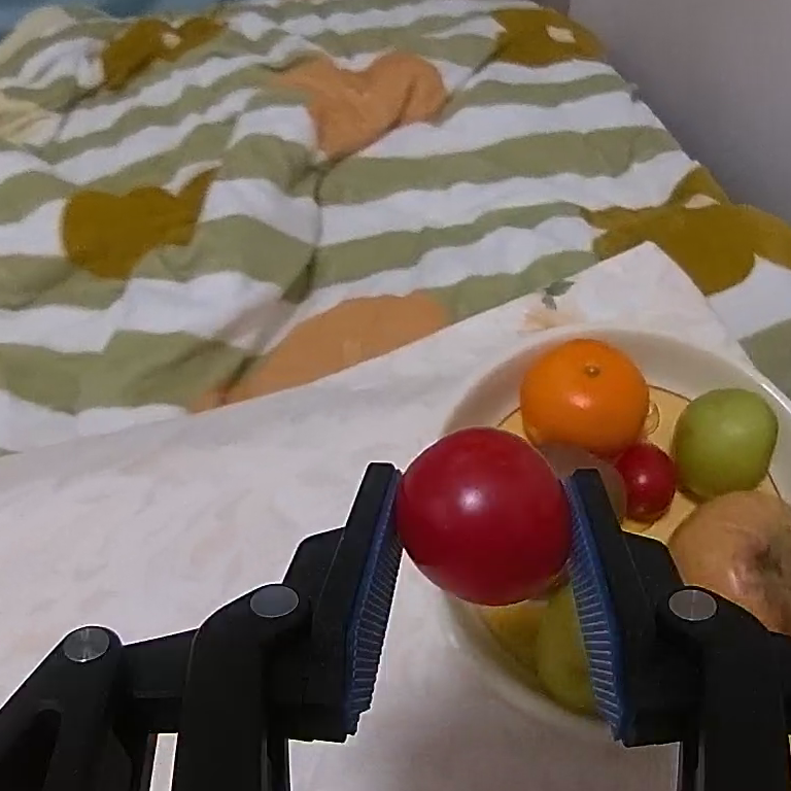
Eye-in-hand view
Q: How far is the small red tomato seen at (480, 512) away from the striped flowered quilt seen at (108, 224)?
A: ~621 millimetres
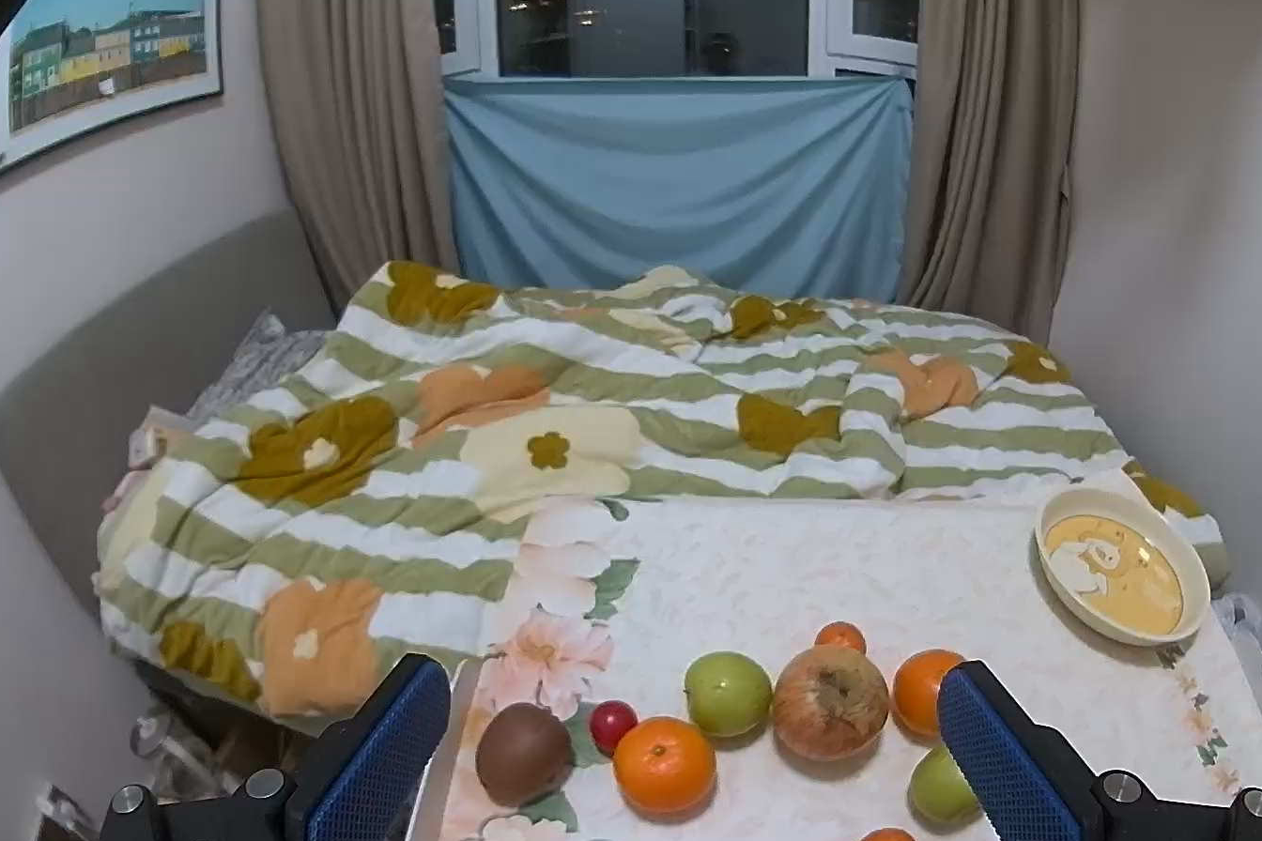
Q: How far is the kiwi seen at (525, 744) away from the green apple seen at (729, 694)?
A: ~125 millimetres
